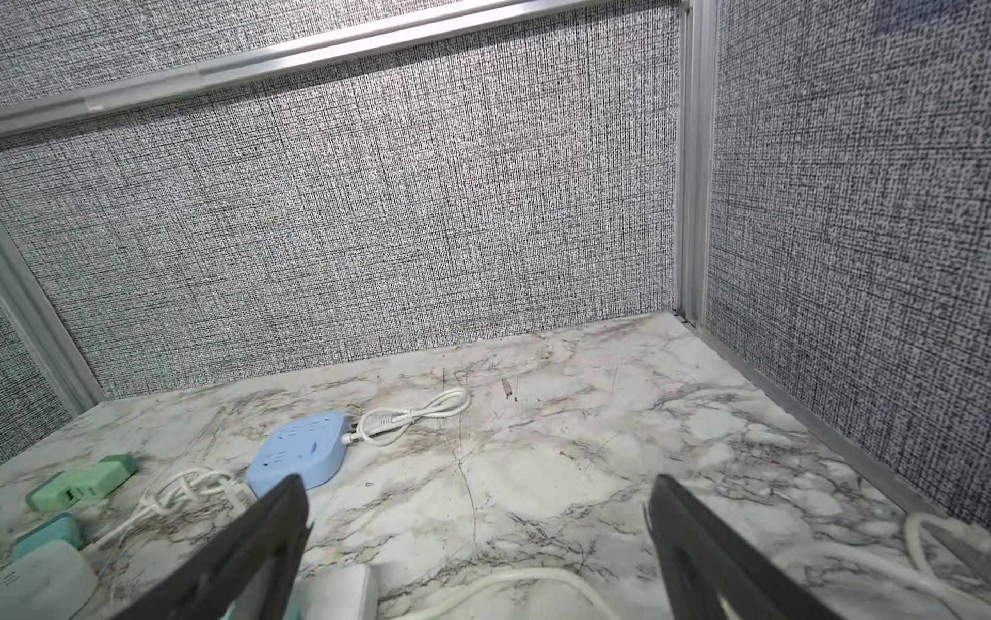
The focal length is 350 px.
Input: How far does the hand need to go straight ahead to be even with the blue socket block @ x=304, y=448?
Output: 0.227 metres or so.
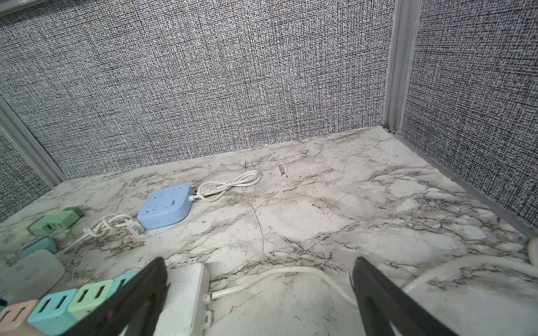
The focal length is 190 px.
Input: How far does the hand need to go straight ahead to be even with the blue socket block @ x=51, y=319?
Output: 0.045 metres or so.
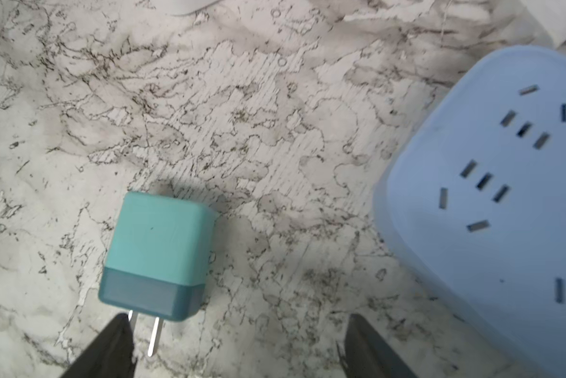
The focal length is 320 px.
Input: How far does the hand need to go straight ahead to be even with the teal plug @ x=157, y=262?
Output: 0.039 metres or so.
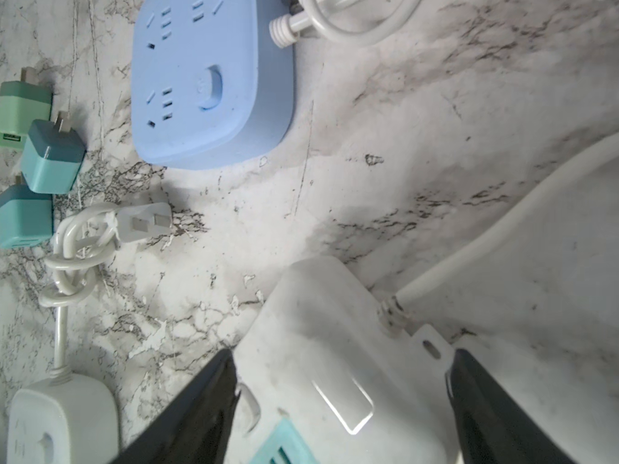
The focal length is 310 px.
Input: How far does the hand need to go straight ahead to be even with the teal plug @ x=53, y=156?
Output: 0.165 metres or so.
